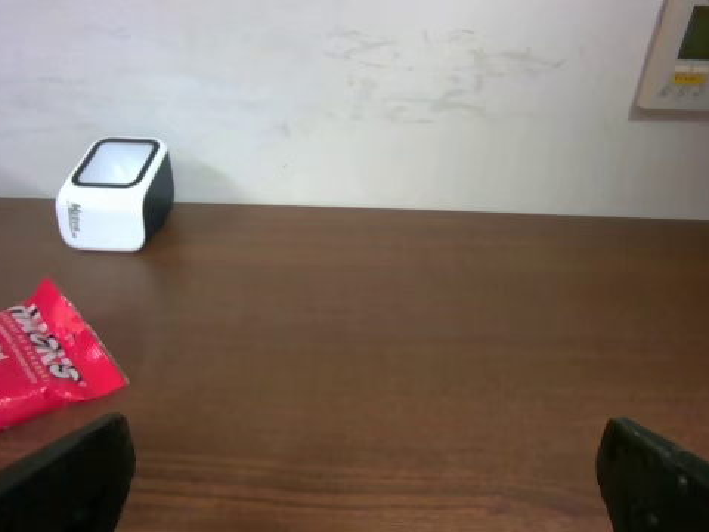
Input: how far point x=229, y=296 from the wall @ x=337, y=89
(Unit: m) A rough figure will do.
Output: 0.28 meters
Input: Need depth of the wall @ x=337, y=89 from the camera. (Unit: m) A rough figure will do.
Output: 0.56 meters
Input: Estimate the distance between the camera and point x=229, y=296. (Unit: m) A rough figure will do.
Output: 0.44 meters
Input: Say the depth of point x=581, y=319. (Unit: m) A rough figure will do.
Output: 0.42 meters
Input: Could you check which is nearer to the camera, point x=225, y=455 or point x=21, y=246?
Output: Point x=225, y=455
Input: From the camera, how far is point x=575, y=45? (Unit: m) A rough figure will do.
Output: 0.53 meters
Input: Please compute the straight-line distance between point x=604, y=232 and point x=225, y=455. (Unit: m) A rough figure will do.
Output: 0.52 meters
Input: Depth estimate for point x=604, y=232, please. (Unit: m) A rough figure will do.
Output: 0.59 meters
